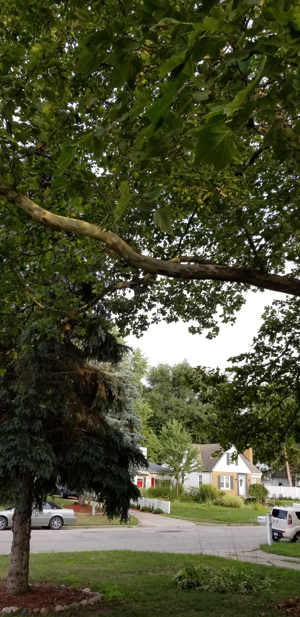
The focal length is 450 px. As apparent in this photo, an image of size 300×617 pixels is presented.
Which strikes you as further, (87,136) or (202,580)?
(202,580)

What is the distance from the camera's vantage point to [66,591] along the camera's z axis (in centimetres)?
817

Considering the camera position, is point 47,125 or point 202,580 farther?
point 202,580

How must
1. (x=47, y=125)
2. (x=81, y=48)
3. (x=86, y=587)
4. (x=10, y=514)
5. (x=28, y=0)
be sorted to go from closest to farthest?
(x=81, y=48) → (x=28, y=0) → (x=47, y=125) → (x=86, y=587) → (x=10, y=514)

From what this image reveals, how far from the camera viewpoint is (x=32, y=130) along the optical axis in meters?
5.12

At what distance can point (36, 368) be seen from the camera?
7995 millimetres

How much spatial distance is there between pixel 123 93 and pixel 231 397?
506 cm

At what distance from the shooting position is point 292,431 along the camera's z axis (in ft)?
22.6

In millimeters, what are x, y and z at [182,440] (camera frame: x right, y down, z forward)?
(2457, 10037, 33812)

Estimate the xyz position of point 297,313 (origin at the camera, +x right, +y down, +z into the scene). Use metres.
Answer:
(2.51, 0.09, 7.56)

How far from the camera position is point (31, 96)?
3.85m

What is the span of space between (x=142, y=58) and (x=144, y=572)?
10.4 m

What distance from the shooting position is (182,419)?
49.8 metres

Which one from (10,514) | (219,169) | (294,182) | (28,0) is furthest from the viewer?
(10,514)

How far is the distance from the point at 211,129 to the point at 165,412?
5132cm

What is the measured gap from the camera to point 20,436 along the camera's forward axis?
25.0 ft

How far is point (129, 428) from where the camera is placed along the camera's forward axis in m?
13.3

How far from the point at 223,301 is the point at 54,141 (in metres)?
5.01

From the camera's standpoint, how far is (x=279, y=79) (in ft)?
6.85

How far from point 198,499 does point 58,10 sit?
116 ft

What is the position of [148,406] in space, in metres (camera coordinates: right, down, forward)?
(-0.12, 9.87, 45.00)

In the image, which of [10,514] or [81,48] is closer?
[81,48]

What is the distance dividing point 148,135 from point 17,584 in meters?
8.50
